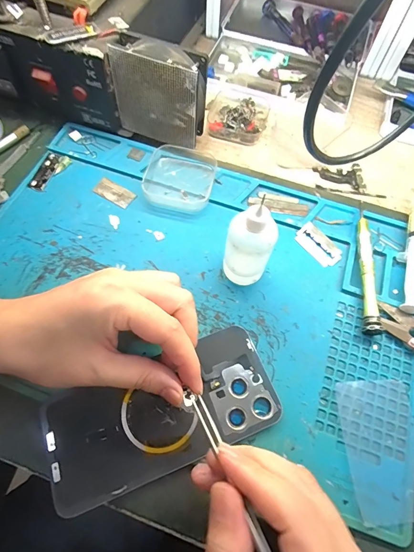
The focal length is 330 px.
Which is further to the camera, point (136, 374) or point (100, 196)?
point (100, 196)

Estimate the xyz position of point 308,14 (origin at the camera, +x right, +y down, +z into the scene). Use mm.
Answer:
(137, -354, 440)

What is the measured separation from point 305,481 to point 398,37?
1.444 feet

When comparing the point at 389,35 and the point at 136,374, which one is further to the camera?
the point at 389,35

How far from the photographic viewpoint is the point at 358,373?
0.246 meters

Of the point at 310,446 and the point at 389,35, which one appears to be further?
the point at 389,35

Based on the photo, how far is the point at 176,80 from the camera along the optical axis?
273 millimetres

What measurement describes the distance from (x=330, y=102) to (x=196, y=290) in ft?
0.914

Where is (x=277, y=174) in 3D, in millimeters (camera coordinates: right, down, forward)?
(72, -103, 330)

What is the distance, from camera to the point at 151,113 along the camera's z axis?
313 mm

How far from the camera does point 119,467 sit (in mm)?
212

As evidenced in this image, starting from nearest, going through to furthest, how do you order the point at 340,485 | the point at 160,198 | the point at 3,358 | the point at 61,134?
the point at 3,358, the point at 340,485, the point at 160,198, the point at 61,134

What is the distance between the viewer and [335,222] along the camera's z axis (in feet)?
0.988

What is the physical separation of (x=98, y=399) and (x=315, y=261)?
0.680ft

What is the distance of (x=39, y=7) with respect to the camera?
0.260 metres

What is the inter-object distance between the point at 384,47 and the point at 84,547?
66.2cm

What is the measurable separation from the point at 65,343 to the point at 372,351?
22.2cm

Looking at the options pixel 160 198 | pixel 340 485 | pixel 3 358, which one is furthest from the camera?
pixel 160 198

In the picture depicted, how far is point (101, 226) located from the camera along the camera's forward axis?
0.959 ft

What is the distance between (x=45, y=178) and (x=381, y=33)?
388 mm

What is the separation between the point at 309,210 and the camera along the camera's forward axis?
30.7cm

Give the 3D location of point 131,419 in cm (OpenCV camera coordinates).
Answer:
(-5.2, 9.9, 22.4)

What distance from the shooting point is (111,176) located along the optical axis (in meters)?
0.317
